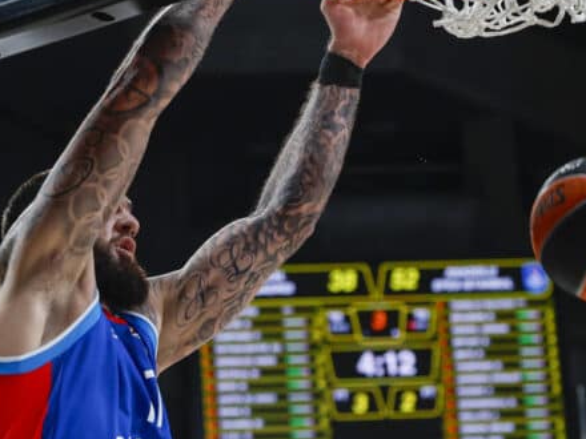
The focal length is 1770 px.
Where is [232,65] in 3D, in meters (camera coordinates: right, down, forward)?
(-0.57, -1.45, 16.77)

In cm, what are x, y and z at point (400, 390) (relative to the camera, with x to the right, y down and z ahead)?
(86, 138, 1424)

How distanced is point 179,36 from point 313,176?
0.77 m

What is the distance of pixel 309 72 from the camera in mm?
16750

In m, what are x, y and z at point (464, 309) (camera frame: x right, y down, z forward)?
(1.38, 0.73, 14.22)

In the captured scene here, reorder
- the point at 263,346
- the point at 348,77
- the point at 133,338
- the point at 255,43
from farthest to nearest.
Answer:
the point at 255,43 > the point at 263,346 > the point at 348,77 > the point at 133,338

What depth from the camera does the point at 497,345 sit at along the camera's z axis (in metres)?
14.2

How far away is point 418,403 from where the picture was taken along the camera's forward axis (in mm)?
14244

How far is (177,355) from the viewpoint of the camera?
369 centimetres

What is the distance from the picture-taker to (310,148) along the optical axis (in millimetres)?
3952

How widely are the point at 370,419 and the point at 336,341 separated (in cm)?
70

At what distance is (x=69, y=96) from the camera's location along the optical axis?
1761 cm

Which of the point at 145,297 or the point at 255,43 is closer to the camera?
the point at 145,297

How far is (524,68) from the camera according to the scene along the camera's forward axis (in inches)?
735

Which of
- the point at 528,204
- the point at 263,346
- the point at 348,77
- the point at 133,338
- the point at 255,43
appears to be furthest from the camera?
the point at 528,204

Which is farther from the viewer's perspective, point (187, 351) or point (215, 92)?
point (215, 92)

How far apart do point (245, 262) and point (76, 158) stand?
815 millimetres

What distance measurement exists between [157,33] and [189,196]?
15.7 meters

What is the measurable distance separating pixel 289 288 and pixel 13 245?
36.7 ft

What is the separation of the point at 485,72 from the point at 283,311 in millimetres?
4895

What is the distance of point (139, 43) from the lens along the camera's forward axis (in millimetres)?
3240

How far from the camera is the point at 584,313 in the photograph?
22.2 meters

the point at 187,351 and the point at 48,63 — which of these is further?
the point at 48,63
